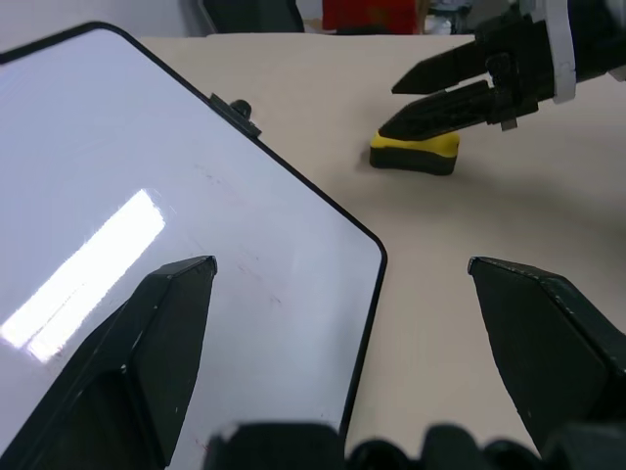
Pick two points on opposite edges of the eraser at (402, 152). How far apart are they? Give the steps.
Real size ≈ 6.9 cm
Edge pixels: (370, 152), (457, 153)
Size in pixels = √((457 - 370)² + (153 - 152)²) = 87 px
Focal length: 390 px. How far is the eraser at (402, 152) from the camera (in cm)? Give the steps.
Depth = focal length × real size / size in pixels = 390 × 6.9 / 87 = 30.9 cm
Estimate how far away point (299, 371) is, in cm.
17.7
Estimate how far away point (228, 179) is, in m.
0.20
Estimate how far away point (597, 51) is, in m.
0.21
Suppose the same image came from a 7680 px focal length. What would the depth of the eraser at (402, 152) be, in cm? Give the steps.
Depth = focal length × real size / size in pixels = 7680 × 6.9 / 87 = 609.1 cm
